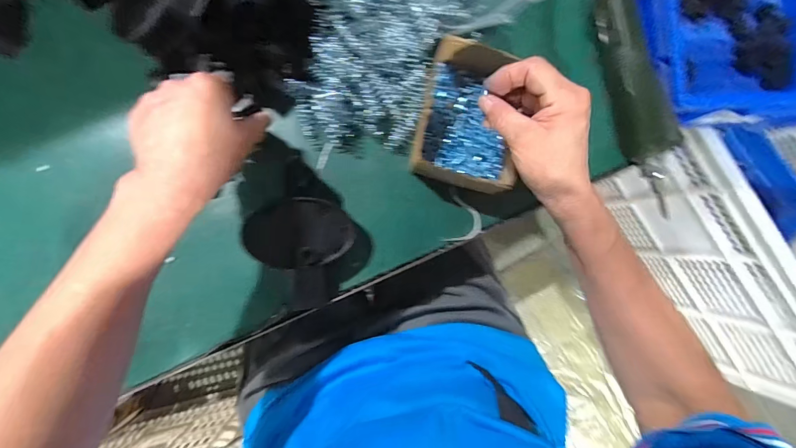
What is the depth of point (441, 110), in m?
0.34
